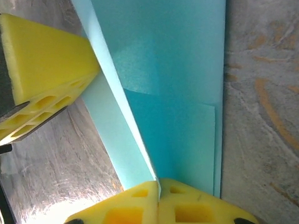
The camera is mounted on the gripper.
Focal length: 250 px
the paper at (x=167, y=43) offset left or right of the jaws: 0.3cm to the right
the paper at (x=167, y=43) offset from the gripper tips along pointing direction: 1.4cm
